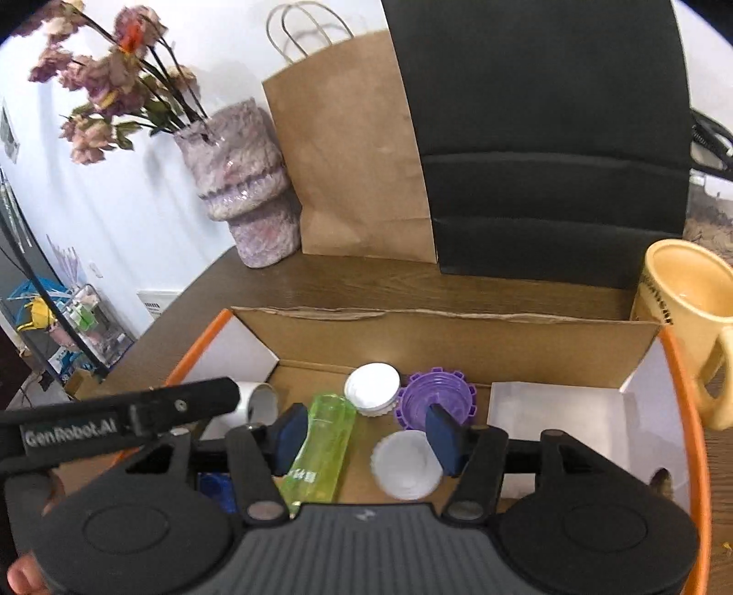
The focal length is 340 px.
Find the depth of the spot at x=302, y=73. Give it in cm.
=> 30.9 centimetres
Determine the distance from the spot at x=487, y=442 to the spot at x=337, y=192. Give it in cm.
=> 36.9 centimetres
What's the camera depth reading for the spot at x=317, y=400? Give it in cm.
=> 23.2 centimetres
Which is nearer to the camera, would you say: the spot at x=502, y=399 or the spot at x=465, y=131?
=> the spot at x=502, y=399
